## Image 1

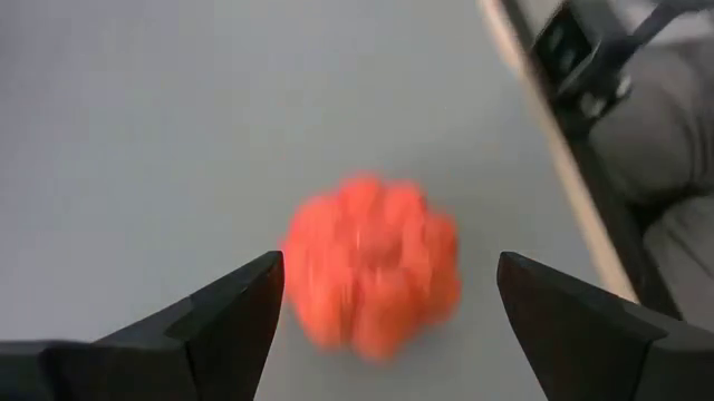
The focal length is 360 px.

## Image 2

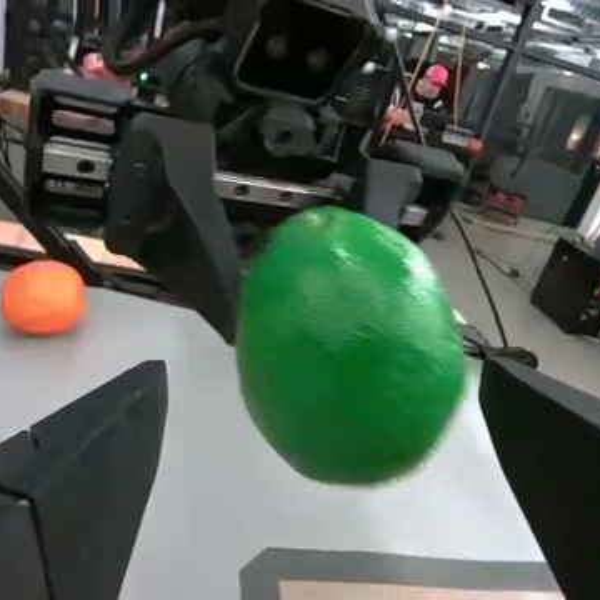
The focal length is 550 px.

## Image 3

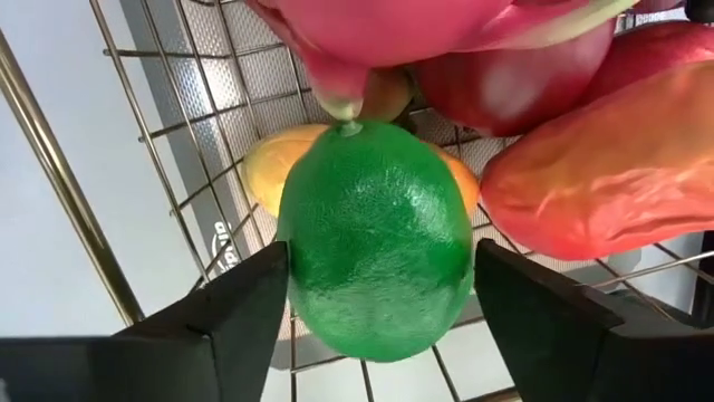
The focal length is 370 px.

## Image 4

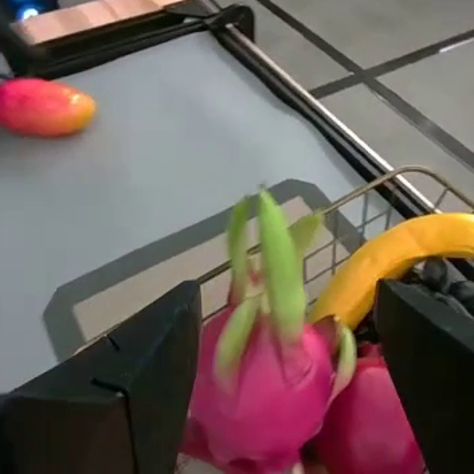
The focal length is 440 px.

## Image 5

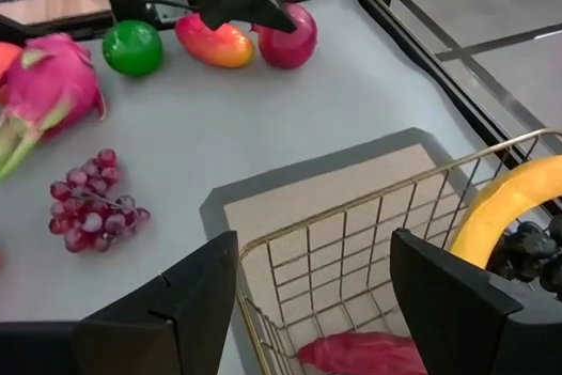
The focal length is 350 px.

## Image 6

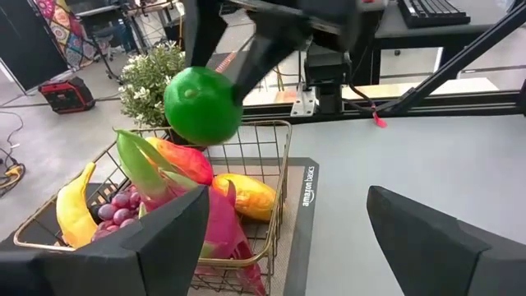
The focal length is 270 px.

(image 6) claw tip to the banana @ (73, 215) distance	30.8 cm
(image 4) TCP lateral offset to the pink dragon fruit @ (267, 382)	left 0.6 cm
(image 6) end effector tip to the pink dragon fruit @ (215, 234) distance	18.3 cm
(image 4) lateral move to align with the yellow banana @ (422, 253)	right 10.0 cm
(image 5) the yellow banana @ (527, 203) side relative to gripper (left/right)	right
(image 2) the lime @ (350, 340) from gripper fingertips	1.0 cm
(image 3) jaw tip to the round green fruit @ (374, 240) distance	1.8 cm
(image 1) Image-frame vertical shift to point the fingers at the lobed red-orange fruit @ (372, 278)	down
